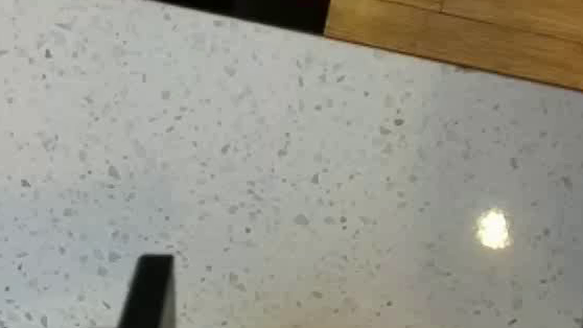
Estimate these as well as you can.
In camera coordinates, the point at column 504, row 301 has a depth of 12 in.
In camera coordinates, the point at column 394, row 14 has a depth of 43 in.
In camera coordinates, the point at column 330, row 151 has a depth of 11 in.
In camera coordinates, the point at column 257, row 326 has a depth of 11 in.
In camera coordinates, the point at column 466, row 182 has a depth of 12 in.
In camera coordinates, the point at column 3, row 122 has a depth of 10 in.
